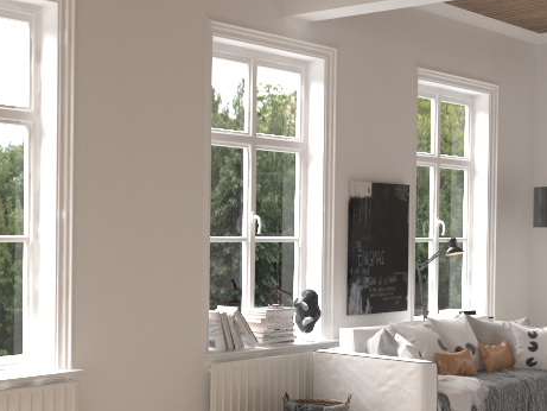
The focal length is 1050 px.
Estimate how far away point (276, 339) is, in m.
6.606
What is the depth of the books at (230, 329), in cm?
628.1
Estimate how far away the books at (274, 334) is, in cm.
662.4
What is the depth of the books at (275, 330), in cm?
661.5
